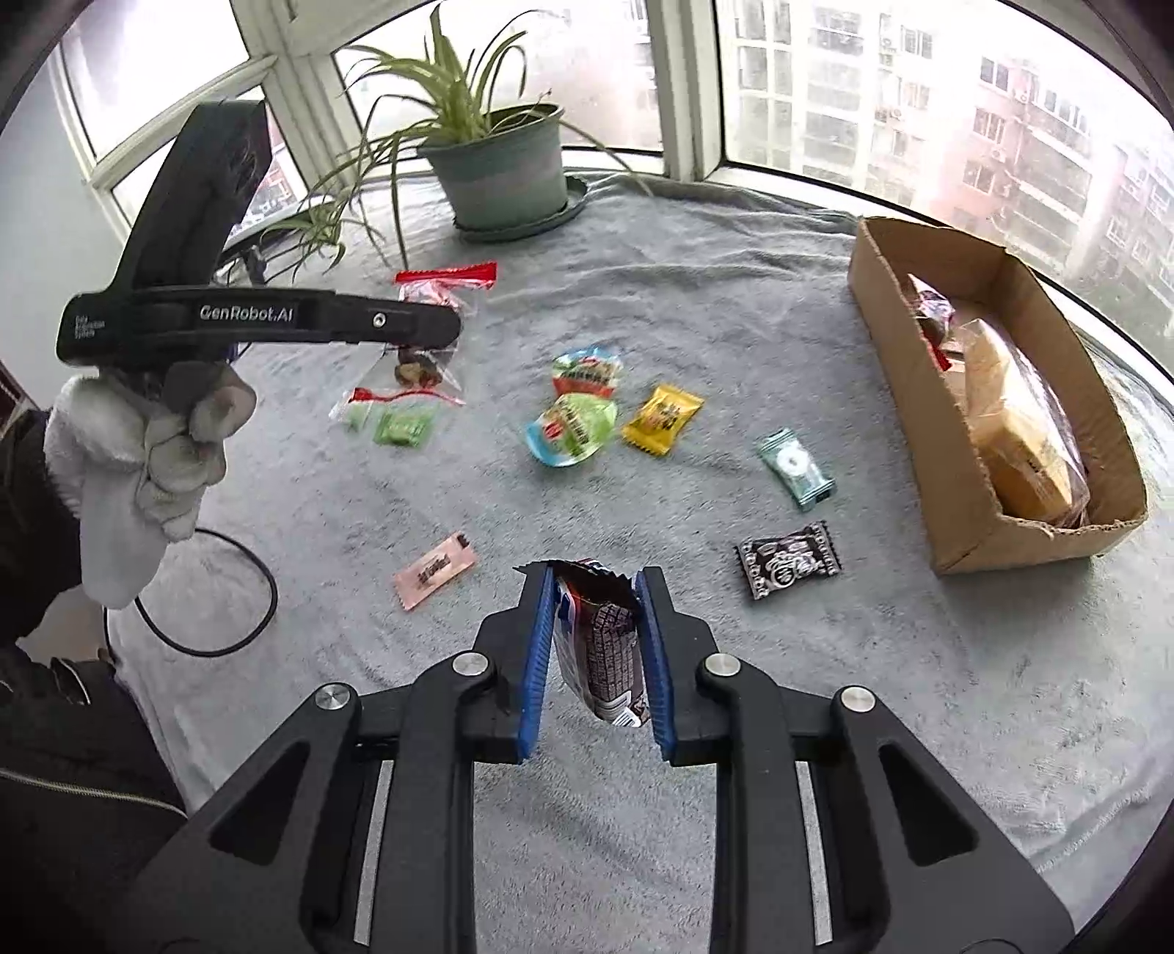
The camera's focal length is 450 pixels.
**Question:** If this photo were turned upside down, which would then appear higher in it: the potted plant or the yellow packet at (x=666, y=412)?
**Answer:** the yellow packet

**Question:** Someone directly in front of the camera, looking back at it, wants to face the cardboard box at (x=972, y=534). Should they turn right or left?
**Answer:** left

